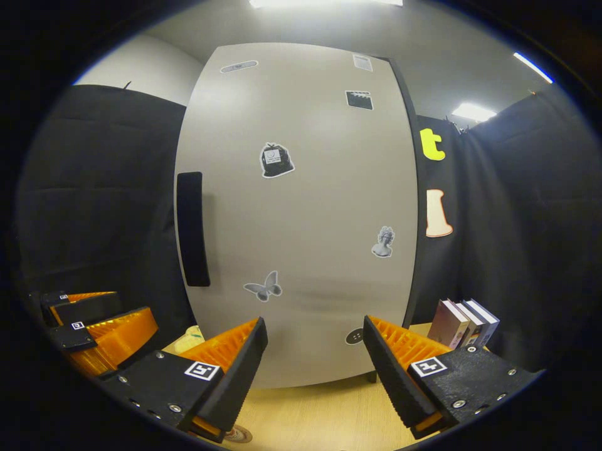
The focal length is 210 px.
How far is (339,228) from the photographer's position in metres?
0.265

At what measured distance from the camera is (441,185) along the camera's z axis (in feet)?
2.969

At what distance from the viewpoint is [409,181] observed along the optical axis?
0.275m

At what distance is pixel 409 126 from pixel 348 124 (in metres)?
0.118

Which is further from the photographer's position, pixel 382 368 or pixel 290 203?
pixel 290 203

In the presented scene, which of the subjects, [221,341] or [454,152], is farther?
[454,152]

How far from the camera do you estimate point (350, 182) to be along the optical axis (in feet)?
0.866

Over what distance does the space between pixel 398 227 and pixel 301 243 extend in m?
0.150

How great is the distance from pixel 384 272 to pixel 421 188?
16.4 cm

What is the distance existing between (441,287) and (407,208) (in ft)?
2.694

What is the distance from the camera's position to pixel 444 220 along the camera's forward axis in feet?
2.782

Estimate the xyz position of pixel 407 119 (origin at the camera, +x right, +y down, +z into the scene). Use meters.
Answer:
(0.182, -0.213, 0.267)

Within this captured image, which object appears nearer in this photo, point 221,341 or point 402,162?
point 221,341

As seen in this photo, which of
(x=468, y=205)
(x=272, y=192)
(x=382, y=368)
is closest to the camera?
(x=382, y=368)

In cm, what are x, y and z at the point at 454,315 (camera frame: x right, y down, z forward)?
(36.8, 24.7, 32.9)

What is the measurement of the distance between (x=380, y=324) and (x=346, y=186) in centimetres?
20.2

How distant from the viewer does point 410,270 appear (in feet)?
0.927

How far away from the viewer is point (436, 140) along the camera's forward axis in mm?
993

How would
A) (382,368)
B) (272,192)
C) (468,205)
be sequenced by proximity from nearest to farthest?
1. (382,368)
2. (272,192)
3. (468,205)

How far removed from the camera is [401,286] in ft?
0.924

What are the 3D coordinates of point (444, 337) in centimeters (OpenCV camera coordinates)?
(36.7, 32.8, 33.4)

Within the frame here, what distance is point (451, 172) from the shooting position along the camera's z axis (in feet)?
2.993

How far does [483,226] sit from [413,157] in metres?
0.846
